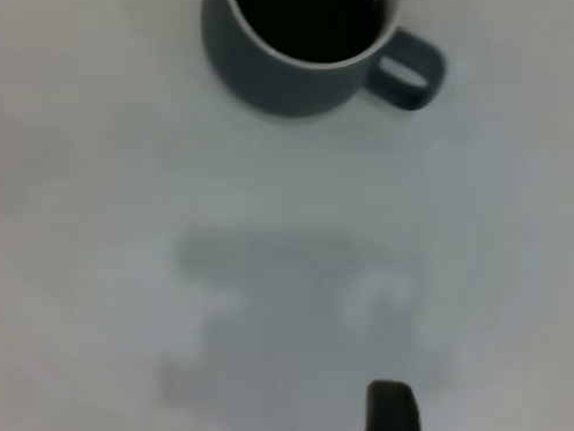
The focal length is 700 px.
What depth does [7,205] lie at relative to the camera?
0.367 m

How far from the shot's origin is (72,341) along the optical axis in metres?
0.368

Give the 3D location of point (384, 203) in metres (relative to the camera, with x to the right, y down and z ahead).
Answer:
(0.056, -0.007, 0.409)

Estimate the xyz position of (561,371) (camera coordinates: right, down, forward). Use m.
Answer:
(0.166, 0.094, 0.423)

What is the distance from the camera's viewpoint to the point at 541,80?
1.434ft

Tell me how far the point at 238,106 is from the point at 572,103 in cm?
20.9

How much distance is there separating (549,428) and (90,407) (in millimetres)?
266

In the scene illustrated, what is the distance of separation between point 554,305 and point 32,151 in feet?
1.025

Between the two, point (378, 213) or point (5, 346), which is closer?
point (5, 346)

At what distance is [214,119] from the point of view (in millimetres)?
393

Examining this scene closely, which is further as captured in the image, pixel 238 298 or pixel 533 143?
pixel 533 143

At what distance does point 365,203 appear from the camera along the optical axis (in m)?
0.406

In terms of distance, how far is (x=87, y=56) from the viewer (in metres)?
0.383

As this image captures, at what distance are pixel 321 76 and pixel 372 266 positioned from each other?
12.7 cm

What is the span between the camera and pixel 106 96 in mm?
383

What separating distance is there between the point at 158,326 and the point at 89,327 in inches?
1.40

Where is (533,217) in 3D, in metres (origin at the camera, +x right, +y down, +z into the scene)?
(0.149, 0.001, 0.427)

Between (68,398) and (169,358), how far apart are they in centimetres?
5.4

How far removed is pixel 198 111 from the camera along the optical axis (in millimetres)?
392

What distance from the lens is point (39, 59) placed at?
0.378 meters
